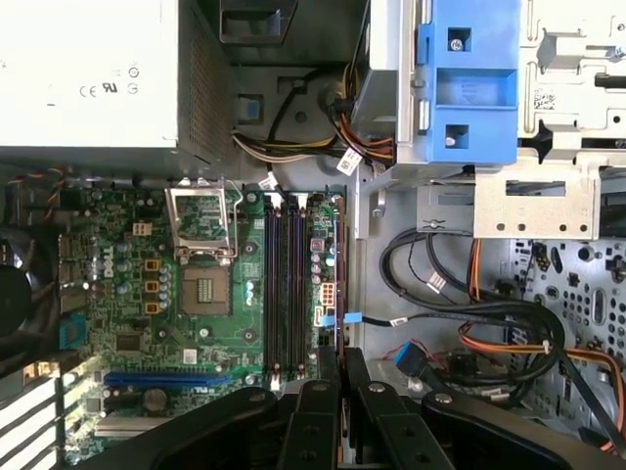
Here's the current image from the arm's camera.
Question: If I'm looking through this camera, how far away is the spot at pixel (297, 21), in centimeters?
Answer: 24.4 centimeters.

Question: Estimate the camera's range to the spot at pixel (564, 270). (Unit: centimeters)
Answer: 27.1 centimeters.

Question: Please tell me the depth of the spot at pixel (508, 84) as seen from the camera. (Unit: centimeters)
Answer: 17.7 centimeters.

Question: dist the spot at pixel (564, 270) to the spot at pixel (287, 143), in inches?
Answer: 9.1 inches.

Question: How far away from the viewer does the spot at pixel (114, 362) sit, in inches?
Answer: 13.2 inches.

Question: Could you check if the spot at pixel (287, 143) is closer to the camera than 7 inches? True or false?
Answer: False.

